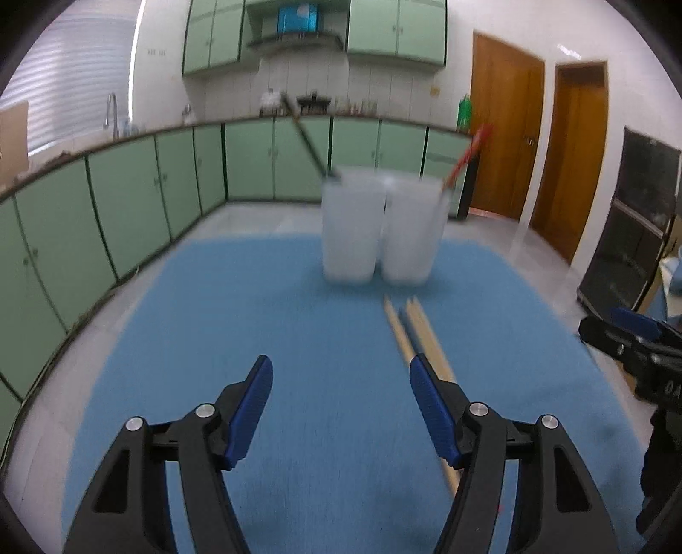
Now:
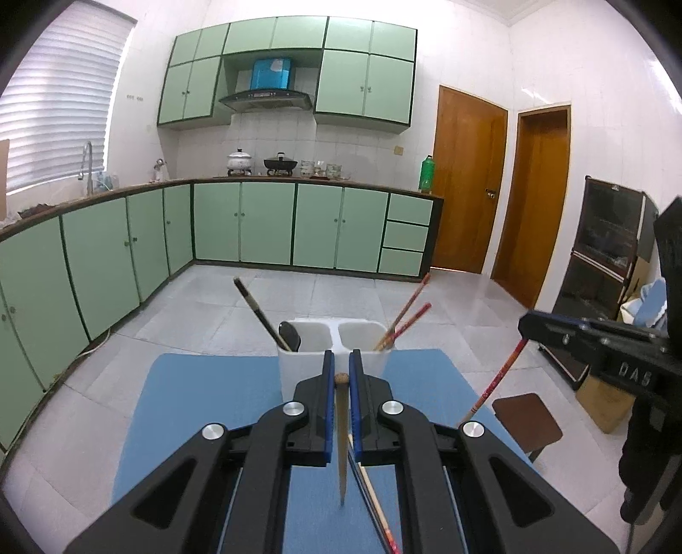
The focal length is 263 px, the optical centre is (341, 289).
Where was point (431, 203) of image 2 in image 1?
[469, 141]
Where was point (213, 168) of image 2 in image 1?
[243, 111]
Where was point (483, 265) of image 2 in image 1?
[522, 212]
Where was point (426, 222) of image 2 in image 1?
[465, 159]
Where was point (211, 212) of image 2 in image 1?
[243, 151]
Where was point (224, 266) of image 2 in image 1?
[258, 204]
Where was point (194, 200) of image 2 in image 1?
[225, 139]
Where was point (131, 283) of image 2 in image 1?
[162, 220]
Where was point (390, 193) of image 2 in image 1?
[428, 129]
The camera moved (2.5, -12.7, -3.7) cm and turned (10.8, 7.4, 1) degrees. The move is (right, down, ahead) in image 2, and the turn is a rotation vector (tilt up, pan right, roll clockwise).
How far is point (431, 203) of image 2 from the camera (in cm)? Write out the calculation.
Match in image 1: (469, 141)
Lens distortion: too large to triangulate
Estimated depth ≈ 194.6 cm
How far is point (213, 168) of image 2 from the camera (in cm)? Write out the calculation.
Match in image 1: (243, 111)
Lens distortion: too large to triangulate
Estimated depth ≈ 225.1 cm
